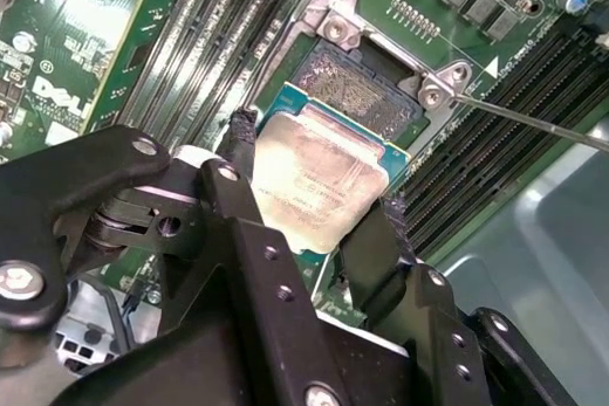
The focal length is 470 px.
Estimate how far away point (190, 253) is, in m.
0.110
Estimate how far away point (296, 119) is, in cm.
13.5
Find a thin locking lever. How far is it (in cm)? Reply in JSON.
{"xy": [554, 129], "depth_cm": 13.6}
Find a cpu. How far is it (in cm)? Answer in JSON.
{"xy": [317, 178], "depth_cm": 14.3}
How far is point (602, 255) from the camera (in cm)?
16.6
